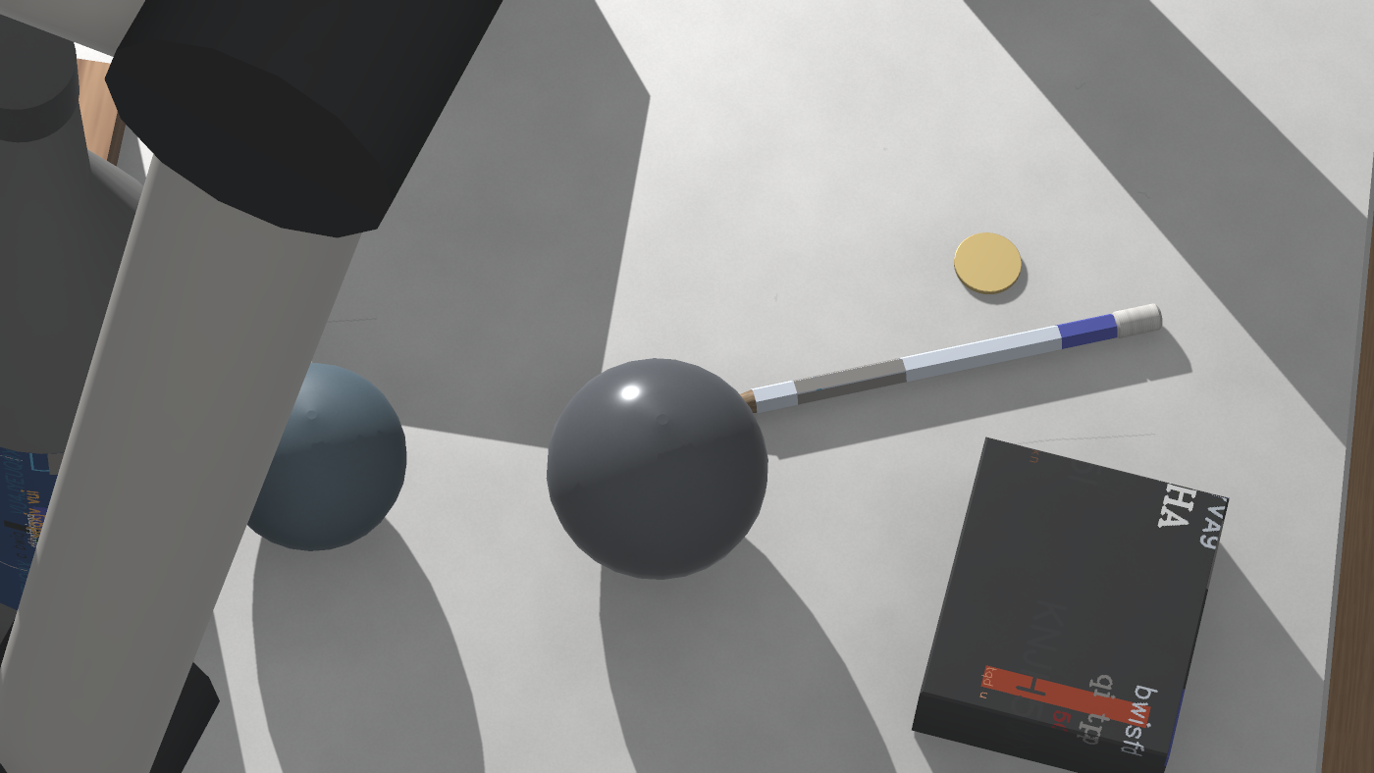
How far does the ball located at (657, 469) lie from the point of view of this shot?
Answer: 1.60 metres
What's the z-distance of the pencil located at (955, 358) from the camera?
Answer: 1.68 metres
Along the viewing direction, how far away is the coin located at (987, 263)?
Answer: 1.70 metres
What's the camera depth reading for pixel (1361, 253)?
Answer: 1.71 metres
the depth at the box located at (1070, 613)?
Answer: 1.62 metres
